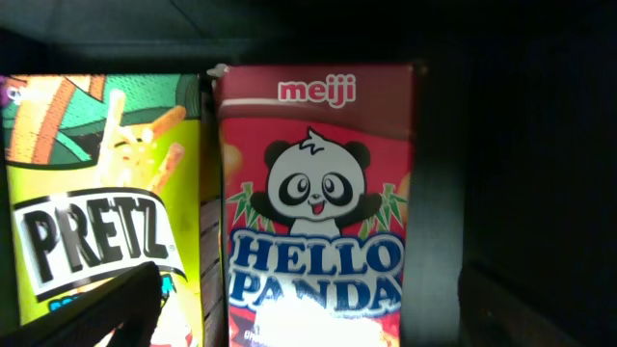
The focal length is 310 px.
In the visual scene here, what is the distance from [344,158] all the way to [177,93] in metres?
0.067

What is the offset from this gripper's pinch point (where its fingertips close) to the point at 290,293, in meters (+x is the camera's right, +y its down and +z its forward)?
(-0.004, 0.003, 0.003)

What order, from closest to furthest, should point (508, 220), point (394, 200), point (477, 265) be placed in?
1. point (394, 200)
2. point (508, 220)
3. point (477, 265)

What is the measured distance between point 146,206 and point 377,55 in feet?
0.374

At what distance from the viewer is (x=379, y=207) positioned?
9.5cm

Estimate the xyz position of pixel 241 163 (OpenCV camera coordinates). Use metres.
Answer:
(-0.020, -0.003, 0.096)

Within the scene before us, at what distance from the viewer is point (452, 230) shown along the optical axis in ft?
0.484

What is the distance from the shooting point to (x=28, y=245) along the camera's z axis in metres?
0.121

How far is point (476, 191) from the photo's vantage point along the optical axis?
0.445 feet

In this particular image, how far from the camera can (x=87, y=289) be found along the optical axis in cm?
12.0

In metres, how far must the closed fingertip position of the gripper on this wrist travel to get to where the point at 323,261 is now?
0.009

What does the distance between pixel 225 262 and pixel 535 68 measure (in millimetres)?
119

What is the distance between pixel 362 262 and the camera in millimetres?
96

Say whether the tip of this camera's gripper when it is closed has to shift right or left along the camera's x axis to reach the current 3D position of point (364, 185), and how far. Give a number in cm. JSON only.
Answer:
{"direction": "right", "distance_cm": 1.8}

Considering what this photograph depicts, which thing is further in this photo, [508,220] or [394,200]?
[508,220]

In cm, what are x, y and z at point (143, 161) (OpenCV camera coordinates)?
(-6.0, -0.4, 11.6)

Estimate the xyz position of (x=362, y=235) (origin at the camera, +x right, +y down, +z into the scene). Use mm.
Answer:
(17, 19, 95)

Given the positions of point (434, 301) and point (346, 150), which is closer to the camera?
point (346, 150)

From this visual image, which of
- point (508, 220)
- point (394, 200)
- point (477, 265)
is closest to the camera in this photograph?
point (394, 200)

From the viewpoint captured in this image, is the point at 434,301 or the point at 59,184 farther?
the point at 434,301

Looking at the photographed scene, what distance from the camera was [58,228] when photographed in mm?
119

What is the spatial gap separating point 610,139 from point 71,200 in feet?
0.558

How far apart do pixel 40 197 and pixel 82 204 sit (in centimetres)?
1.8

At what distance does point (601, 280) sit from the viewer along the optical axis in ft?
0.254

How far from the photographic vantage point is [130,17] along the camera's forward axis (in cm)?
11.2

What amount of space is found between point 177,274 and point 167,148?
47 millimetres

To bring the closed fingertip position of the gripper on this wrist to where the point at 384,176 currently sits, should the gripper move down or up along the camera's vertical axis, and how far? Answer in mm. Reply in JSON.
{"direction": "up", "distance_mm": 33}
